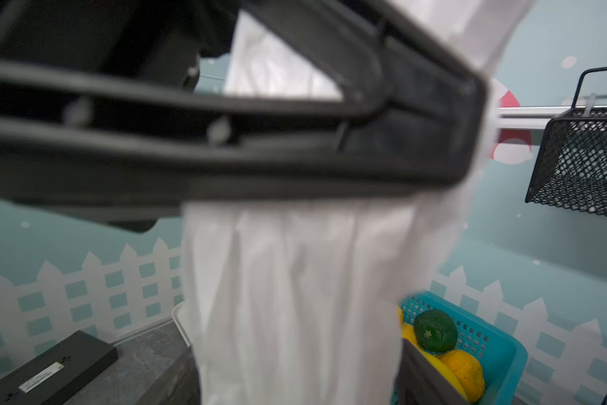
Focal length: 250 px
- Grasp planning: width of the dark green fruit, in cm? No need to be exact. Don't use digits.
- seven centimetres
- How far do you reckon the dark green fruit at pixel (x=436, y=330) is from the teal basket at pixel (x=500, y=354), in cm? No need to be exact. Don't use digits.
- nine centimetres
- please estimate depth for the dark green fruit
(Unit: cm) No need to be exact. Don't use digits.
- forty-three centimetres
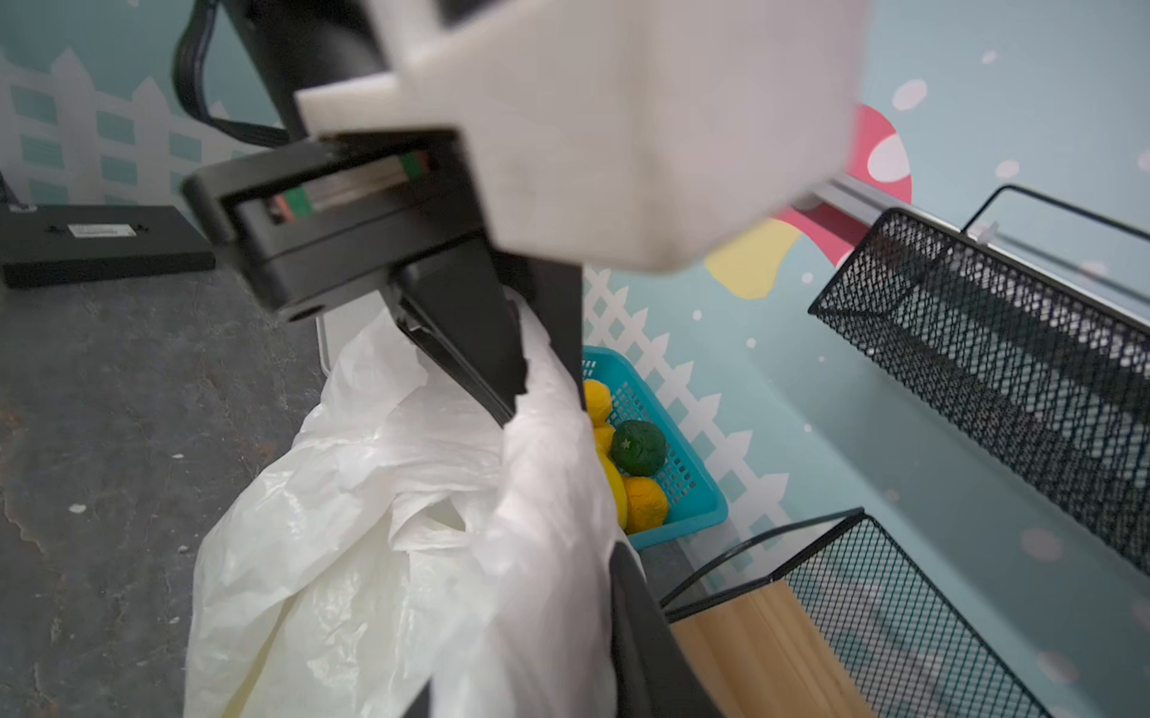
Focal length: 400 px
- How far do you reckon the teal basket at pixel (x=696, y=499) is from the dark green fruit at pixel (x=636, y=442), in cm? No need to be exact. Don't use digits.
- nine centimetres
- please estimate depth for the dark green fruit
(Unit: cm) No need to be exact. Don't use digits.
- forty-nine centimetres
